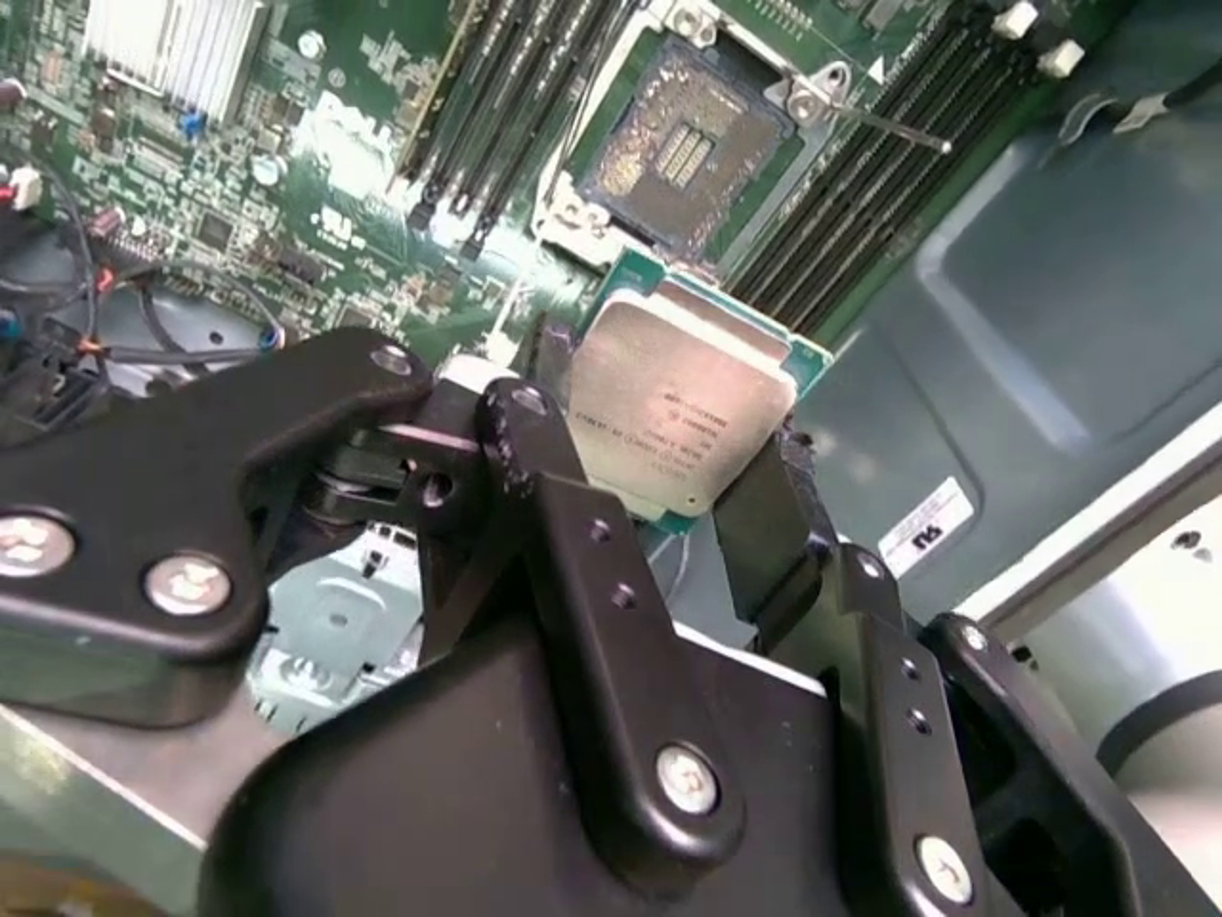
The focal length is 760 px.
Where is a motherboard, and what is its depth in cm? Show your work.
Pixel: (434, 172)
Edge pixels: (63, 180), (969, 180)
Apparent span = 969 - 63 = 906 px
True span ≈ 32.0 cm
Distance from the camera = focal length × true span / apparent span = 760 × 32.0 / 906 = 26.8 cm
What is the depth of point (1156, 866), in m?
0.08
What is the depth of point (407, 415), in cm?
10.5
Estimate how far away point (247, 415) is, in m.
0.08
